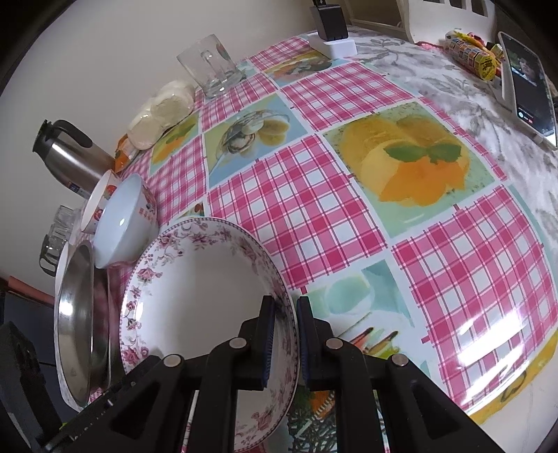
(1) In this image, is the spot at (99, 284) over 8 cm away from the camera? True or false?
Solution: true
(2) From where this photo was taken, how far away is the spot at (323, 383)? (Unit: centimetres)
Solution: roughly 7 cm
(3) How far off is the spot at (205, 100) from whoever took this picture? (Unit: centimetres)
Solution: roughly 32 cm
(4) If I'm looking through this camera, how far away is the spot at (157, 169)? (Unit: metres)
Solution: roughly 0.28 m
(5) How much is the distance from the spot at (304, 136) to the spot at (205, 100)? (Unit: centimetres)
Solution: roughly 28 cm
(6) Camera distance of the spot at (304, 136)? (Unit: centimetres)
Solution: roughly 18 cm
